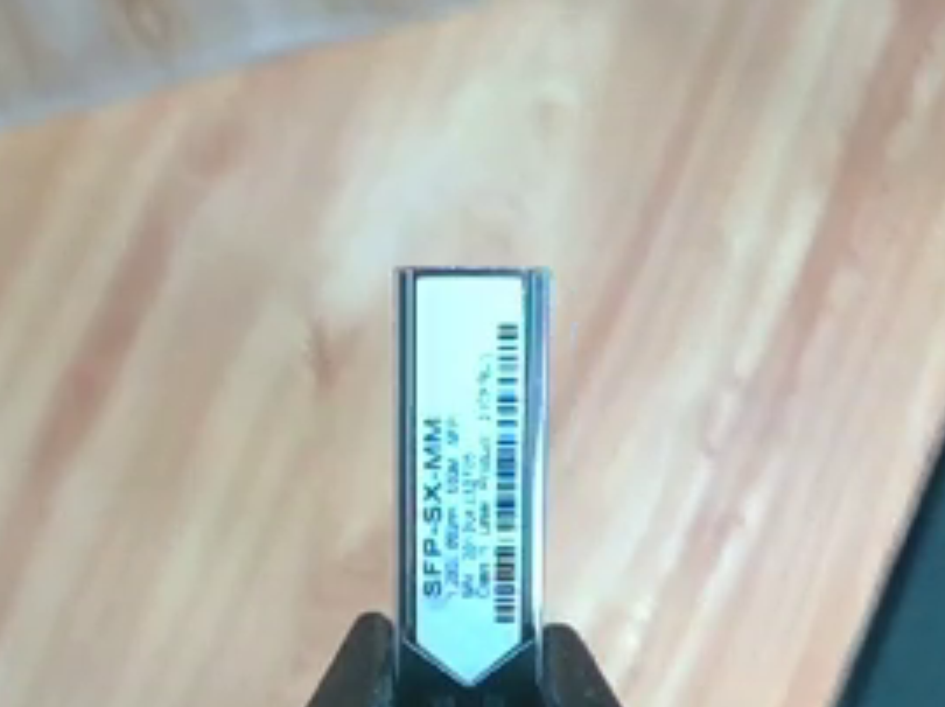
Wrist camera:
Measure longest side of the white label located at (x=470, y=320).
About 3.4 centimeters.
